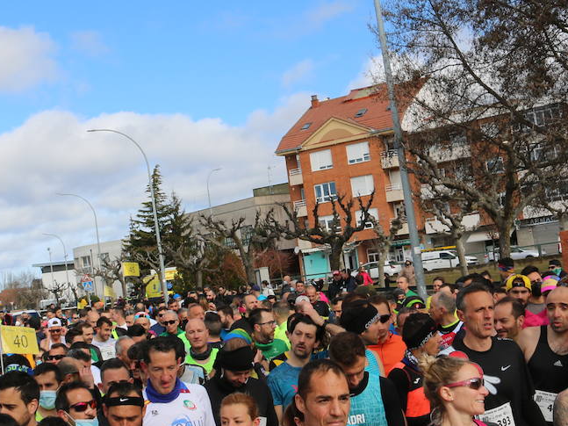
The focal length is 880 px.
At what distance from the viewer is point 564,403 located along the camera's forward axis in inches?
203

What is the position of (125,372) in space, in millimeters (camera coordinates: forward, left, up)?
(7215, 1311, -1326)

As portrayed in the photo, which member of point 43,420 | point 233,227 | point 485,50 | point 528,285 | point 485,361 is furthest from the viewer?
point 233,227

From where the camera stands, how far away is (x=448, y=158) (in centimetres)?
3375

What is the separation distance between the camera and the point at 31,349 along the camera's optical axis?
47.0 ft

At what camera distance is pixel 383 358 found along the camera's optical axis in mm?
7152

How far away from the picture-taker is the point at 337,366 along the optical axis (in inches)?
169

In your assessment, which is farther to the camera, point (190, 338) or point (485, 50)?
point (485, 50)

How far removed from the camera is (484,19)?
904 inches

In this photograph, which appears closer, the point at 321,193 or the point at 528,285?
the point at 528,285

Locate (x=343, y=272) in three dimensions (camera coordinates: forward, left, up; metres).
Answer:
(29.85, -1.97, -2.01)

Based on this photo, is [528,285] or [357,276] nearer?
[528,285]

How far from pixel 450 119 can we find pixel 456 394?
22.4 metres

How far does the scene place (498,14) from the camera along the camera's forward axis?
73.6 ft

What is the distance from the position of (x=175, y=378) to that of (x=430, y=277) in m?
43.3

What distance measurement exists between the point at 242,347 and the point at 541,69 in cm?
1708

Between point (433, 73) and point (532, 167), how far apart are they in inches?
152

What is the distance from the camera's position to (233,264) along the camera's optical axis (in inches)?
2626

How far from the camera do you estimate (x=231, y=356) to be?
6.74 m

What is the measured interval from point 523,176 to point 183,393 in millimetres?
26074

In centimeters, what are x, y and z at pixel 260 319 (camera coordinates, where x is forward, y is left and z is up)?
(905, 25, -109)

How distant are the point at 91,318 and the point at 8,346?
10.3 feet

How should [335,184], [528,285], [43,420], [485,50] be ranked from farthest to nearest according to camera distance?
1. [335,184]
2. [485,50]
3. [528,285]
4. [43,420]
